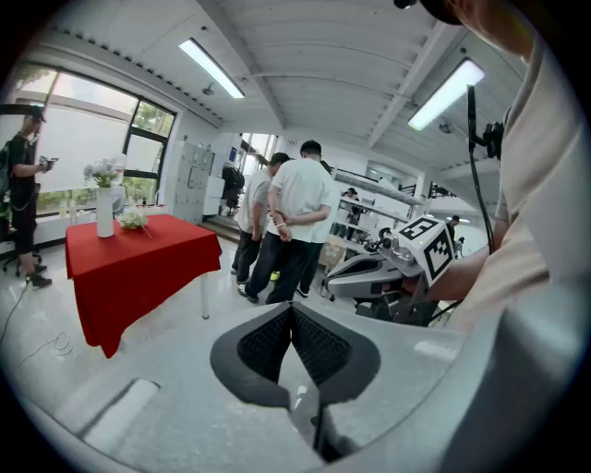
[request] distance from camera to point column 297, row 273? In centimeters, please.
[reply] Somewhere near 123.3 centimeters.
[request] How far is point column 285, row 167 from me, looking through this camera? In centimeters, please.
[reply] 103.8 centimeters, roughly.
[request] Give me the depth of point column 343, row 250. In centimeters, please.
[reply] Around 174.4 centimeters.
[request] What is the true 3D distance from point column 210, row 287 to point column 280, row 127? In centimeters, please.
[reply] I get 350.0 centimeters.
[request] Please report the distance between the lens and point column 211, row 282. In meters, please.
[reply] Maybe 1.634 meters.
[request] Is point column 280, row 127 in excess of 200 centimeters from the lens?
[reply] Yes
